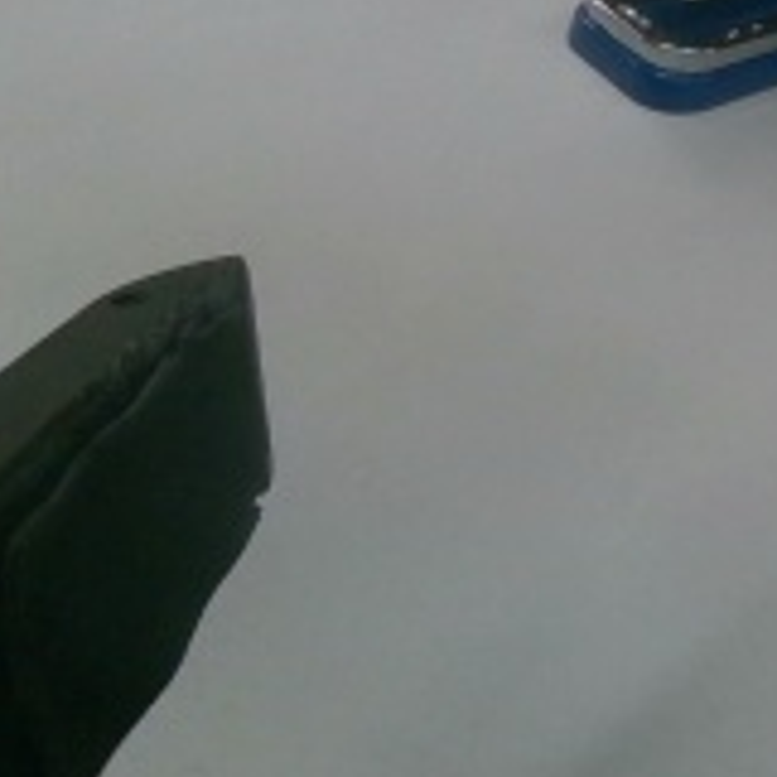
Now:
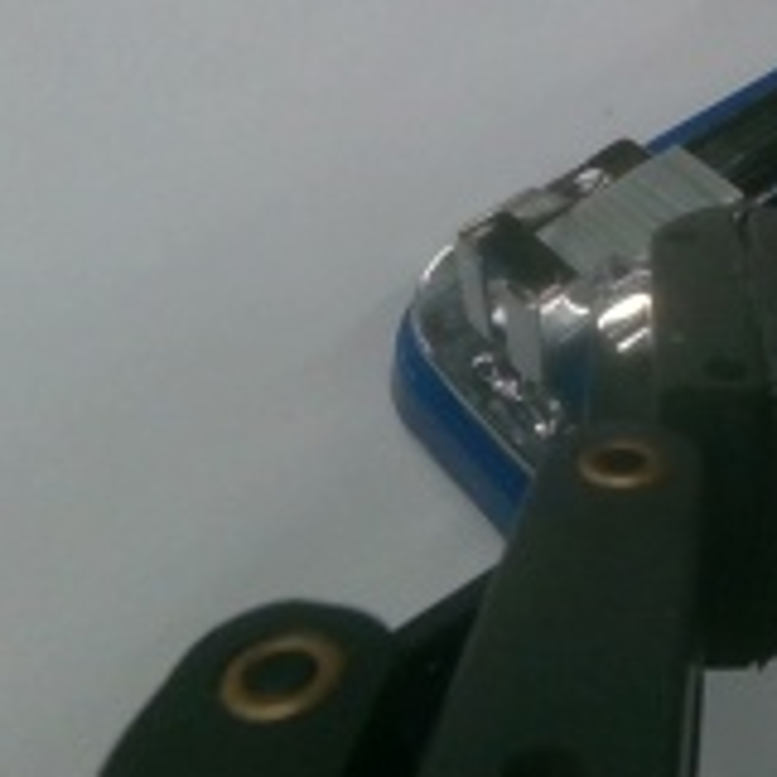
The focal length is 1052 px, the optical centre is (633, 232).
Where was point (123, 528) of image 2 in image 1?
[444, 61]
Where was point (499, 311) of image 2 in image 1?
out of view
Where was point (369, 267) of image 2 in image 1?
[560, 3]
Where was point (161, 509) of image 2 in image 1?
[461, 58]
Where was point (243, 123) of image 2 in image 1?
out of view
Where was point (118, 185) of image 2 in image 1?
out of view
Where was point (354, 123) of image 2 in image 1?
out of view
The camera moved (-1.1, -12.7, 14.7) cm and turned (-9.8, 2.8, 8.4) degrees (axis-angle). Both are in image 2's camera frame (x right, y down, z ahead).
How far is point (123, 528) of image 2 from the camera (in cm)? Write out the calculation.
Match in image 1: (444, 61)
Lens distortion: small
Corrected for the turn = (444, 61) rotated by (9.8, -2.8, -8.4) degrees = (343, -98)
Shift in y = -98 - 528 = -626 px
Pixels from centre = -98 - 232 = -330 px
Depth = (focal length * move down - pixels from centre * move ahead) / shift = (1052 * (-12.7) - (-330) * 14.7) / (-626) = (-13360.4 - (-4851)) / (-626) = -8509.4 / (-626) = 13.6 cm
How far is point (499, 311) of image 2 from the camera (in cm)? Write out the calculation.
Match in image 1: out of view, so can't triangulate
Depth by eye: about 10.7 cm
